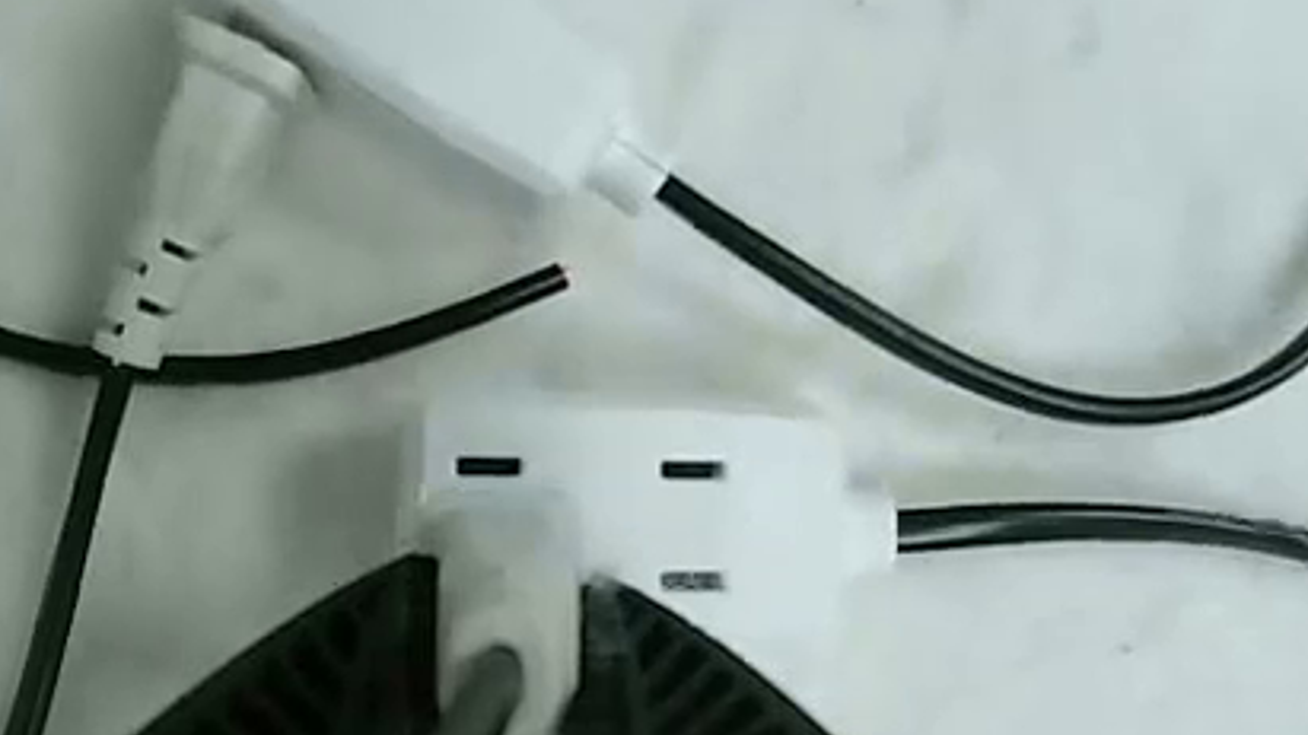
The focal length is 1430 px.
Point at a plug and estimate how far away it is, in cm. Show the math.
Pixel: (227, 116)
Opposite edges: (158, 365), (248, 40)
Span in the image = sqrt((248 - 158)^2 + (365 - 40)^2) = 337 px
Actual span: about 4.0 cm
Distance = focal length * actual span / span in the image = 1430 * 4.0 / 337 = 17.0 cm
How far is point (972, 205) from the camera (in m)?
0.18
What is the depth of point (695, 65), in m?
0.18
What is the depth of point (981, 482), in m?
0.17
